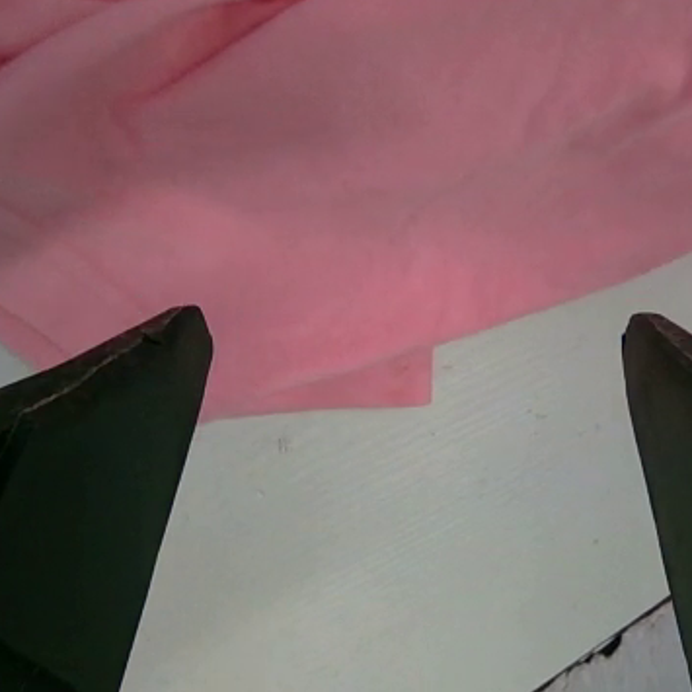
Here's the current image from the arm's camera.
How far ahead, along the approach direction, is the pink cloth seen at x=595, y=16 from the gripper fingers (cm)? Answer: approximately 10.6 centimetres
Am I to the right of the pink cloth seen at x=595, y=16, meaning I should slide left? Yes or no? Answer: no
